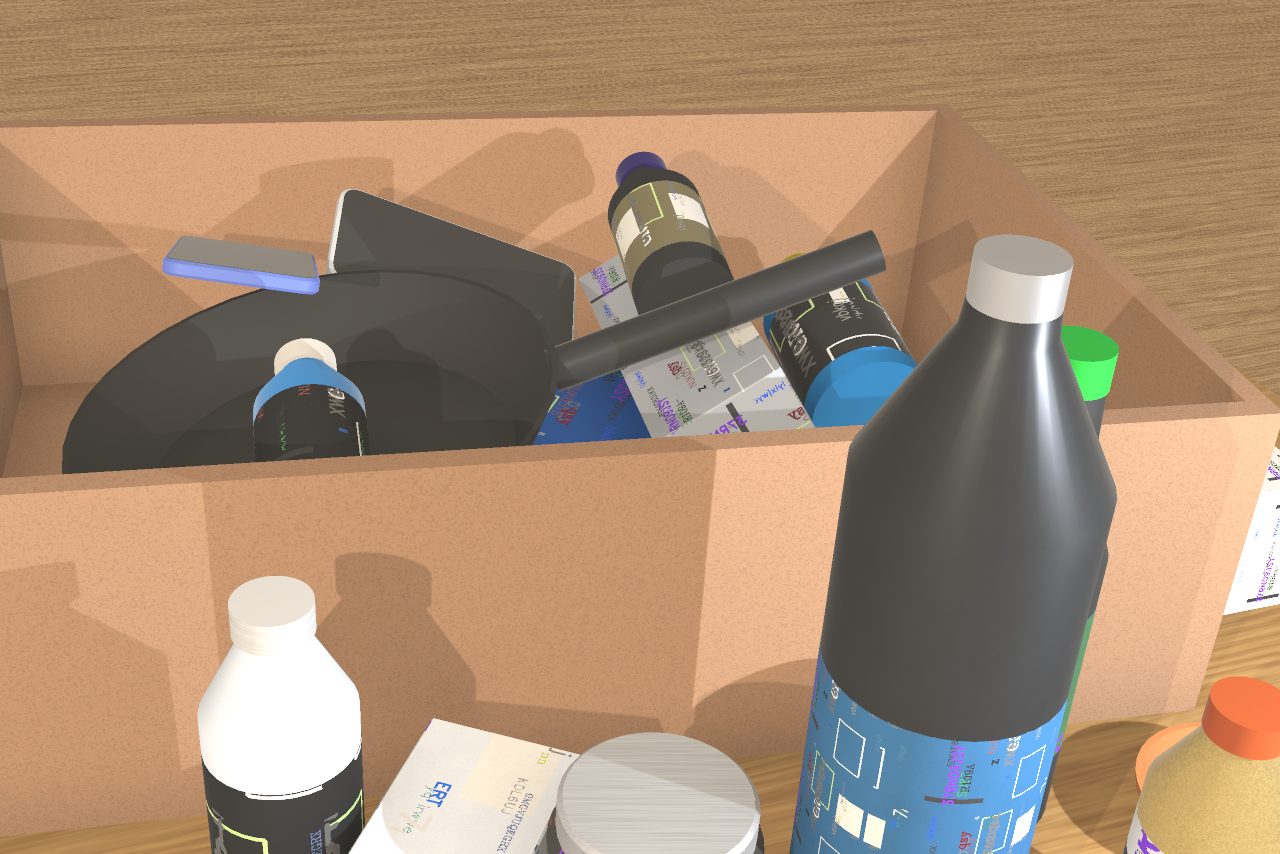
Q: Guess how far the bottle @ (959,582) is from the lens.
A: Approximately 19.6 inches.
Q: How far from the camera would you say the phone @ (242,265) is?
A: Its depth is about 31.3 inches.
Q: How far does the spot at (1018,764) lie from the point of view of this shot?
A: Approximately 21.3 inches.
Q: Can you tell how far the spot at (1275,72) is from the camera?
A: About 168.3 inches.
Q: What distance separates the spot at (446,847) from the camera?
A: Close to 23.3 inches.
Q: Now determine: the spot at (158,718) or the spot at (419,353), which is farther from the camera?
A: The spot at (419,353), I'd say.
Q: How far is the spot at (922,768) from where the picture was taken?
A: Its depth is about 21.2 inches.
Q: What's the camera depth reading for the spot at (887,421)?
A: The spot at (887,421) sits about 20.3 inches away.
